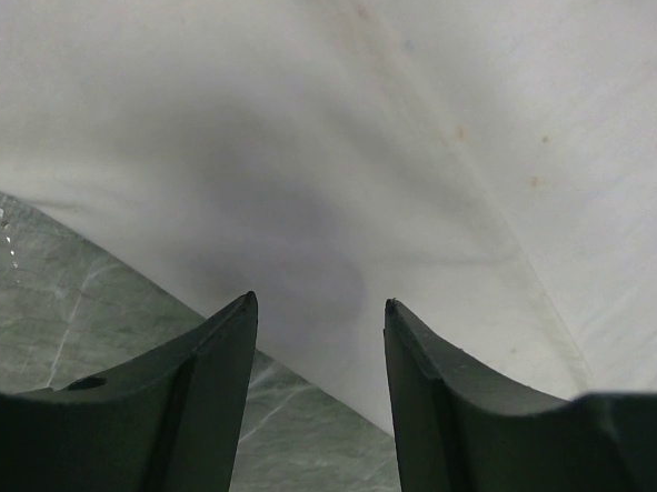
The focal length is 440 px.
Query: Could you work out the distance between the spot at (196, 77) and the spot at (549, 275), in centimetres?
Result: Straight line: 19.5 cm.
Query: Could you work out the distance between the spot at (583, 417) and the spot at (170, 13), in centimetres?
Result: Straight line: 14.0 cm.
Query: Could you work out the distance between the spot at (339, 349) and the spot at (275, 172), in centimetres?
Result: Straight line: 8.7 cm.
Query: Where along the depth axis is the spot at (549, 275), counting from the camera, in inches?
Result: 8.9 in.
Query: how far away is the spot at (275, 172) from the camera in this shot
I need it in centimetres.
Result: 15.6 cm from the camera.
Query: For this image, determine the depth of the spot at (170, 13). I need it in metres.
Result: I'd estimate 0.128 m.
